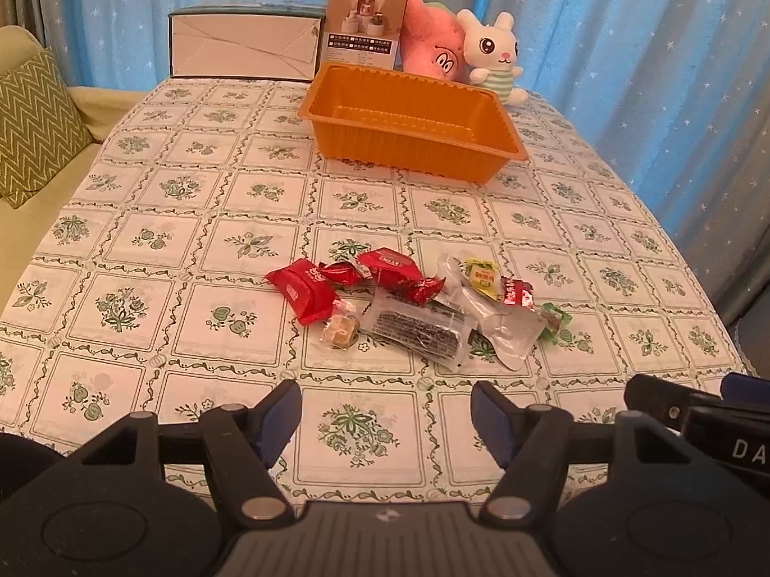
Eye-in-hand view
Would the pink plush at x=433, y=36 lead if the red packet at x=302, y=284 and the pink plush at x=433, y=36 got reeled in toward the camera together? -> no
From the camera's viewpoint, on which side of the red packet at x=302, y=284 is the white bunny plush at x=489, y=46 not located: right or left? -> left
